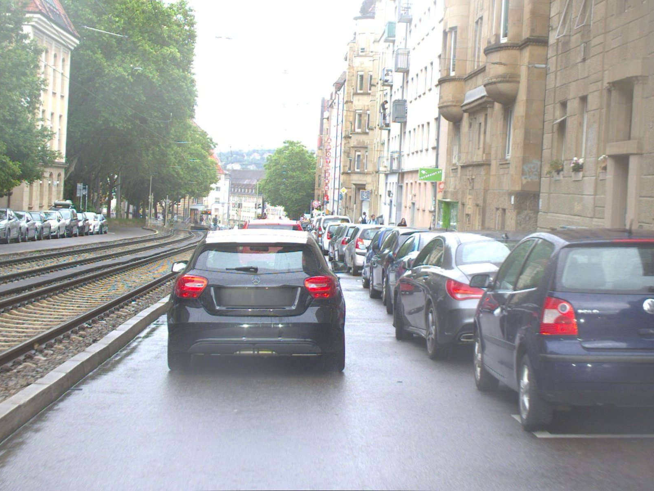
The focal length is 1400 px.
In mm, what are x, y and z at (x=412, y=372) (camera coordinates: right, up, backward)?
(861, -1267, -14151)

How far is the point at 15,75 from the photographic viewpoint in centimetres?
5612

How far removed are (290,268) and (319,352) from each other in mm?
840

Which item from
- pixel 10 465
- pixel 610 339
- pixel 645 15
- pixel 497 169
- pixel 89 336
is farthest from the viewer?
pixel 497 169

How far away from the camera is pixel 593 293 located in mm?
9777

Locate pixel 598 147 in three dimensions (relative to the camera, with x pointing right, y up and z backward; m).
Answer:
(6.05, 2.16, -31.33)

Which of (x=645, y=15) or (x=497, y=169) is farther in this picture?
(x=497, y=169)

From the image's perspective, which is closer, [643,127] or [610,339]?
[610,339]

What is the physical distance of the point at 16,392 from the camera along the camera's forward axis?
1189 cm

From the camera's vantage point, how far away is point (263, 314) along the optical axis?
43.1 ft

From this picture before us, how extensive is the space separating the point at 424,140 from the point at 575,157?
126 feet

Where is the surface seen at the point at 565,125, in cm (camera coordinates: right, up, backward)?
(577, 288, -3405)

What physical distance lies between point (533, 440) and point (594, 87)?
22263 mm

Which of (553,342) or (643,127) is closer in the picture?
(553,342)

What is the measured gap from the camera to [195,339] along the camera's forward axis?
42.9ft

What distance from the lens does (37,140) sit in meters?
76.8

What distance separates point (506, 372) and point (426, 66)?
61.9 meters

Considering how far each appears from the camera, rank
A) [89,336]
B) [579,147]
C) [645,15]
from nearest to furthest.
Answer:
1. [89,336]
2. [645,15]
3. [579,147]

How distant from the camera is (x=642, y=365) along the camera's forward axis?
9644 millimetres

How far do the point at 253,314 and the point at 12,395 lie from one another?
251cm

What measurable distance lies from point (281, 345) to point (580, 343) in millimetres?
4061

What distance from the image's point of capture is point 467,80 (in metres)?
51.5

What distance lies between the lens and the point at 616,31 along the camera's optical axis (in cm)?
2885
